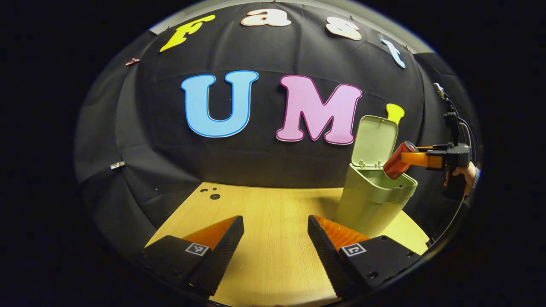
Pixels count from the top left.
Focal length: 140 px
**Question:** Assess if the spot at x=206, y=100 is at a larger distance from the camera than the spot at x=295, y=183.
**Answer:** No

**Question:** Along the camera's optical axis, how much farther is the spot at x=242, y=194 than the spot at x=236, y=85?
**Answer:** Roughly 202 mm farther from the camera.

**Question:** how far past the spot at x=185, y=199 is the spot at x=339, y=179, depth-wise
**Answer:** 132 mm, approximately.

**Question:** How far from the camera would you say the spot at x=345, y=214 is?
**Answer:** 398 mm.

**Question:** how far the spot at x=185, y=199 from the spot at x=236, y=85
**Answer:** 626 mm

